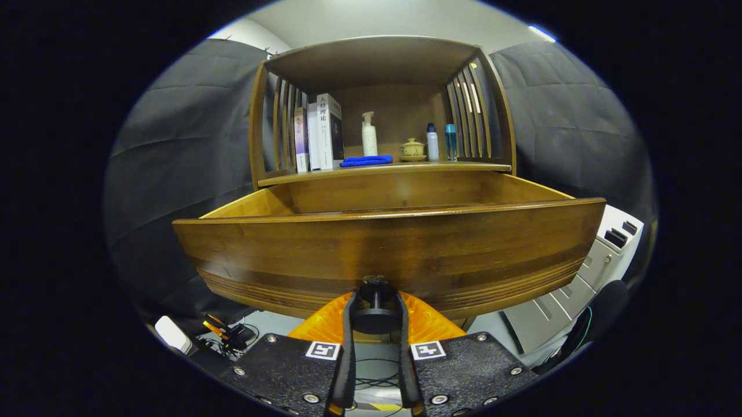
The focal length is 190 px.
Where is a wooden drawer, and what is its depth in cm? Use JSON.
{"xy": [388, 244], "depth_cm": 13.4}
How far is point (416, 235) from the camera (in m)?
0.130
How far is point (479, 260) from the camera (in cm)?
13.7
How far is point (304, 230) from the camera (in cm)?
13.4
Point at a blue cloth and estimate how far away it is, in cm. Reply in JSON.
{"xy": [366, 160], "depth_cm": 51.2}
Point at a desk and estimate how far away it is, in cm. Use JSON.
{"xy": [451, 167], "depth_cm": 31.4}
